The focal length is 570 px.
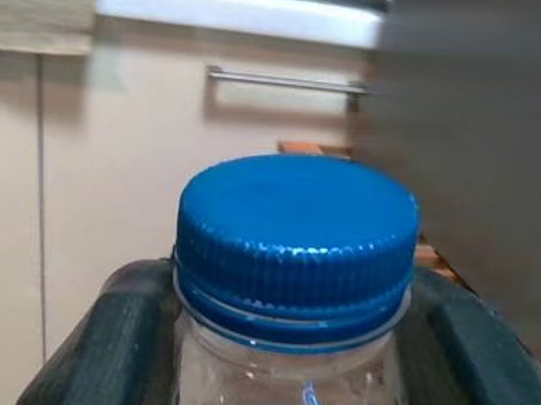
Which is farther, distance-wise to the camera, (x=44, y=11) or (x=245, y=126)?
(x=245, y=126)

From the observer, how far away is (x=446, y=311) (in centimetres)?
7.3

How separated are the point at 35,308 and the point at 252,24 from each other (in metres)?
0.487

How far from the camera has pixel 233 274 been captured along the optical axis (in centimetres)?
6.4

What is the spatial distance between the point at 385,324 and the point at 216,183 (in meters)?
0.029

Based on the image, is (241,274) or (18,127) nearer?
(241,274)

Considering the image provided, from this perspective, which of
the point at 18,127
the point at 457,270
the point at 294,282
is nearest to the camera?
the point at 294,282

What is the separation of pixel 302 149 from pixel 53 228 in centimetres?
33.5

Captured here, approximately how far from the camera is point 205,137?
2.292 feet

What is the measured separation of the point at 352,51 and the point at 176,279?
650 millimetres

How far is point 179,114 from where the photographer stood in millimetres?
674

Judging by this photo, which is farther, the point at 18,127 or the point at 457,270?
the point at 18,127

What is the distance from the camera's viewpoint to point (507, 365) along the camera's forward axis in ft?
0.215

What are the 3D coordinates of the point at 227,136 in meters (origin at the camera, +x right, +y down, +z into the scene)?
(-0.054, -0.082, 0.704)

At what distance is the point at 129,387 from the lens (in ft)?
0.195

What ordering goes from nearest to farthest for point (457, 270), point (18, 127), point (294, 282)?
point (294, 282), point (457, 270), point (18, 127)

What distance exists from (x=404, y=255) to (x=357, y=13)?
25.73 inches

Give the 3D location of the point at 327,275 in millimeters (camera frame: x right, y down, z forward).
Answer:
(6, 8, 62)

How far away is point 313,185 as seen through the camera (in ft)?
0.257

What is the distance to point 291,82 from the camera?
2.230 ft

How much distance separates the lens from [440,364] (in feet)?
0.226

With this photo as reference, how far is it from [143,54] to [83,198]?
19.9cm

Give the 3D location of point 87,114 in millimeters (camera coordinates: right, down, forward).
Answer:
(-213, -103, 648)
